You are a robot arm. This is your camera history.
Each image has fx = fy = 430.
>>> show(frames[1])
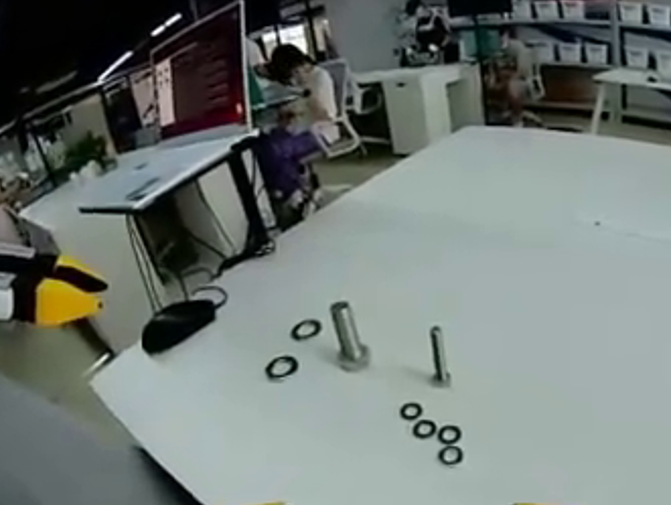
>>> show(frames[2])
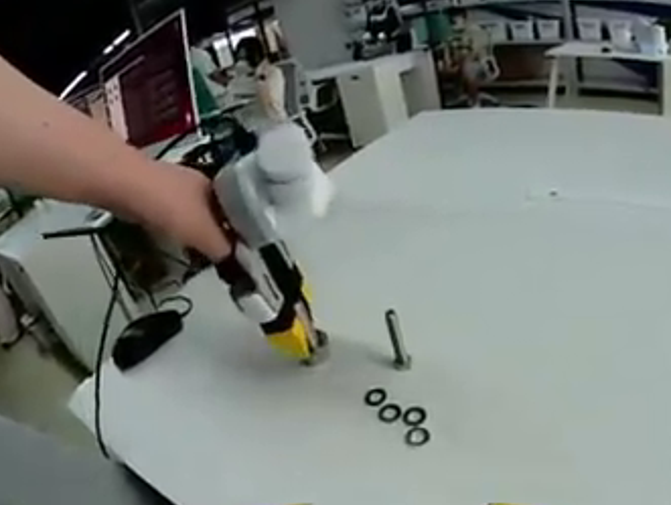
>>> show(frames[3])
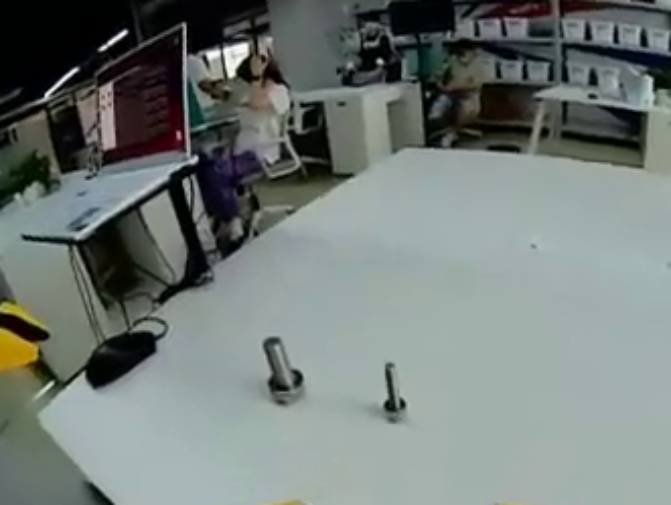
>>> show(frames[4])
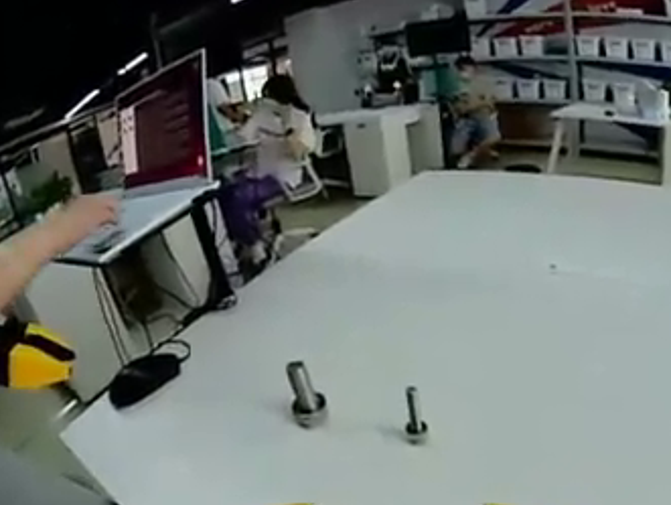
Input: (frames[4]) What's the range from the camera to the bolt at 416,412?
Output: Approximately 351 mm
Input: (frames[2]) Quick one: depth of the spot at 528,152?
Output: Approximately 748 mm
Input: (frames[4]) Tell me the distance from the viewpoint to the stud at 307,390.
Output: Approximately 389 mm
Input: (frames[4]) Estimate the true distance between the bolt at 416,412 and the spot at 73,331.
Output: Approximately 1959 mm
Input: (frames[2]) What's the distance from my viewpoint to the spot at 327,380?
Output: Approximately 382 mm
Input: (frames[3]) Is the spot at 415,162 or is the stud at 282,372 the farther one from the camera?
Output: The spot at 415,162
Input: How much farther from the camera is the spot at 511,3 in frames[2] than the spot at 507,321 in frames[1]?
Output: 4592 mm
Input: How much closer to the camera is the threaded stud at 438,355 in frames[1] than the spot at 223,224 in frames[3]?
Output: 1952 mm
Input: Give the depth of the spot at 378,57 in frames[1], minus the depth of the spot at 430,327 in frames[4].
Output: 5037 mm
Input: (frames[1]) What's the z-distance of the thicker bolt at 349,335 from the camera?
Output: Approximately 392 mm
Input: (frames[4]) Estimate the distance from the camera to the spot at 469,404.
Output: Approximately 377 mm
